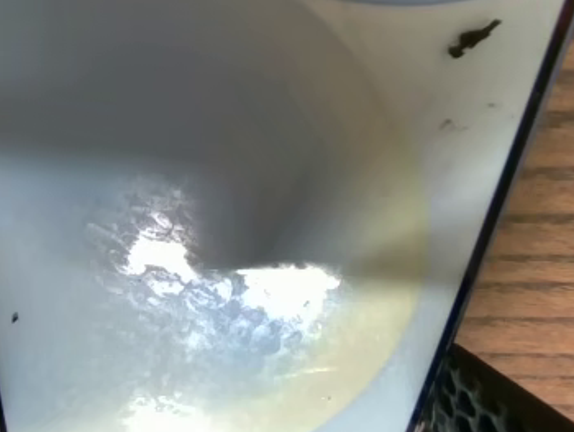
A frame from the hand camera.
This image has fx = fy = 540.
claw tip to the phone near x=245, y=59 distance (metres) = 0.056
